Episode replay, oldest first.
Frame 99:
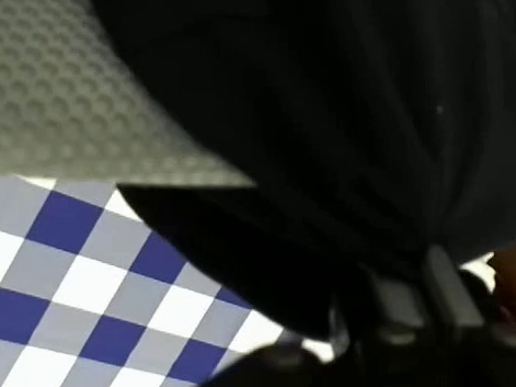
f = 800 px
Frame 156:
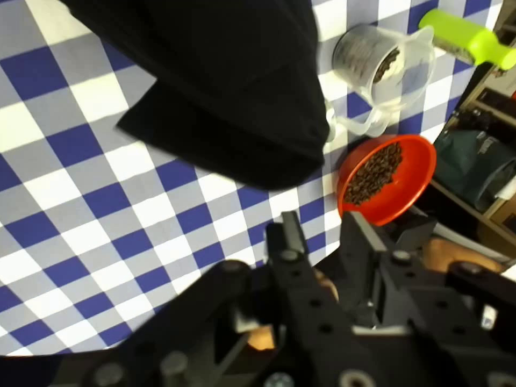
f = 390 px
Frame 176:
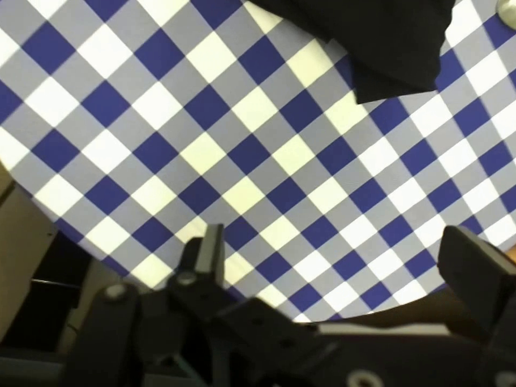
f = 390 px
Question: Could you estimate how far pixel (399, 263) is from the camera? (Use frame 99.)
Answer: about 158 millimeters

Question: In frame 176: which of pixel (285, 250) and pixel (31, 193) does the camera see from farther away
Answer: pixel (285, 250)

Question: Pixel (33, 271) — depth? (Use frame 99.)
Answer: about 606 millimeters

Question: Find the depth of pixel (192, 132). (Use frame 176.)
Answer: about 521 millimeters

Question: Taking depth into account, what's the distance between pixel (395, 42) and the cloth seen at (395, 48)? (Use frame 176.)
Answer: about 7 millimeters

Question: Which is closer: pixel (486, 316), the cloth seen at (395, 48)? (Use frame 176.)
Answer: pixel (486, 316)

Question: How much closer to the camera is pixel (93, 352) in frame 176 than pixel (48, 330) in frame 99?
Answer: 550 millimeters

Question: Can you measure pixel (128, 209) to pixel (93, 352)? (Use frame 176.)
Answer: about 483 millimeters

